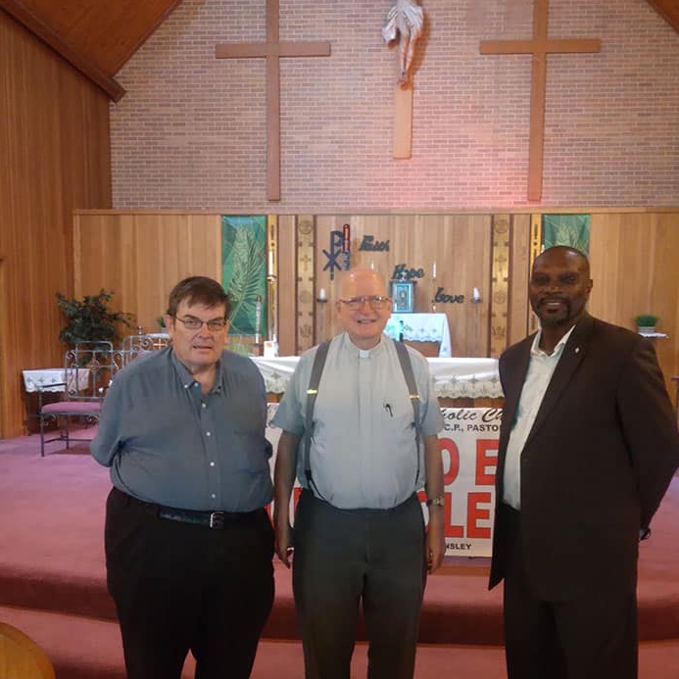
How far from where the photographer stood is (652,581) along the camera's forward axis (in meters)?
2.53

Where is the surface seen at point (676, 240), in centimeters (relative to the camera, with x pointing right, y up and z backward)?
(428, 125, -691)

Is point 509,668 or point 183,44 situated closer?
point 509,668

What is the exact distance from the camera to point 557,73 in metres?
7.92

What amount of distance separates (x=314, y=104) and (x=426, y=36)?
1.87 metres

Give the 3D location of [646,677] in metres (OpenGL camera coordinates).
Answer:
(1.22, -1.34, -2.13)

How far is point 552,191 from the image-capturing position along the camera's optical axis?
7998 mm

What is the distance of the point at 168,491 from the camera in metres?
1.49

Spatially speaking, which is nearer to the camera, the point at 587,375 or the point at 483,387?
the point at 587,375

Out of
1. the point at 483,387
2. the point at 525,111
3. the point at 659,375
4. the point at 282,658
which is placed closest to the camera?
the point at 659,375

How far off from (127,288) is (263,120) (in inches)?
125

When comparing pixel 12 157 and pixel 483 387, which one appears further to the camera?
pixel 12 157

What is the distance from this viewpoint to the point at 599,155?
7.91 metres

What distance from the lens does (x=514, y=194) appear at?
317 inches

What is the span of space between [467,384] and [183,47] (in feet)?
24.2

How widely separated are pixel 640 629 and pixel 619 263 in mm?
5705

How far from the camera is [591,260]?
7.15 metres

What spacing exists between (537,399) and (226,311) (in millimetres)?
929

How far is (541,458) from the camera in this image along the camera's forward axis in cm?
149

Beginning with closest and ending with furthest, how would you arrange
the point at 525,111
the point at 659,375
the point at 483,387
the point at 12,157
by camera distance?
the point at 659,375
the point at 483,387
the point at 12,157
the point at 525,111

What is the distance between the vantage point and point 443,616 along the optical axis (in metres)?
2.40

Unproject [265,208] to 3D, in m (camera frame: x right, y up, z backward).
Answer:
(-1.11, 1.97, -8.40)

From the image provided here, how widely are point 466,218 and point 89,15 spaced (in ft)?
17.7
